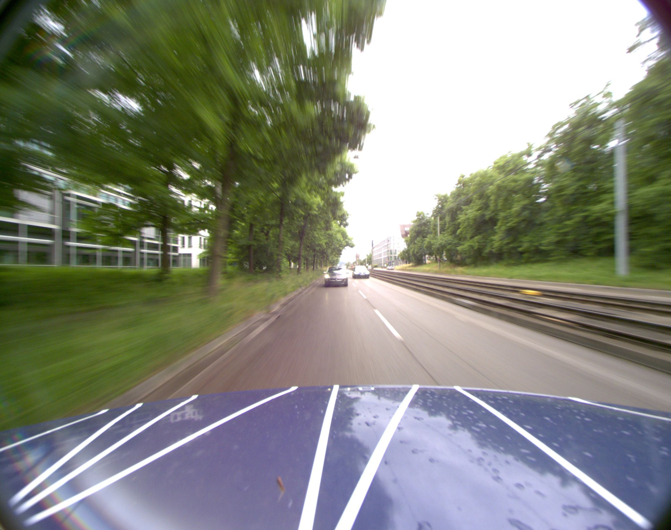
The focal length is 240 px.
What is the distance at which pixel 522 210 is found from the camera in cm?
2567

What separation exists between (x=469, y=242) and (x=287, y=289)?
31.5 meters

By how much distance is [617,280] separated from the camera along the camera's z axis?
50.9 ft

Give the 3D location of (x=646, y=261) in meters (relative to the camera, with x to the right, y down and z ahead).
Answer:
(19.98, -0.38, 15.19)

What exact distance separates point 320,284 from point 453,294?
11.4 meters

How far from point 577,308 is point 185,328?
37.5ft

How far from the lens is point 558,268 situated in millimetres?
21754

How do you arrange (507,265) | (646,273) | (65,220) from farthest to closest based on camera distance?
(507,265), (65,220), (646,273)

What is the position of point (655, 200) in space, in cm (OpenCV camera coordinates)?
(1897, -399, 1403)

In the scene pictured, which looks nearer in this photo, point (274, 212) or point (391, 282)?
point (274, 212)

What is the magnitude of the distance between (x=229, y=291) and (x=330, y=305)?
12.9ft

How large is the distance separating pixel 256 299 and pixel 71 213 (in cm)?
3004

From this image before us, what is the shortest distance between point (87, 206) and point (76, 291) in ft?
77.8

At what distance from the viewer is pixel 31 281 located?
9.52 m

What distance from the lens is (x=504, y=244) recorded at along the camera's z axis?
2862cm

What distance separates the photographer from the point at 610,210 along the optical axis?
16.8 meters

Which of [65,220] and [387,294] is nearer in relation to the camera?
[387,294]

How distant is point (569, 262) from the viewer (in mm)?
22073

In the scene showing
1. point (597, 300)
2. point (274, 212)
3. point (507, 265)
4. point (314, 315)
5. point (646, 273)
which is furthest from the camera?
point (507, 265)

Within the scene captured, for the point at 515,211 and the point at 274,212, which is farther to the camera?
the point at 515,211

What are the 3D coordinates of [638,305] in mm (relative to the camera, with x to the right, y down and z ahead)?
(10380, 1306, 8103)

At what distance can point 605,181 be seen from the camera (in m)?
19.6

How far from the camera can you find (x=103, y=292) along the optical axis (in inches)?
401
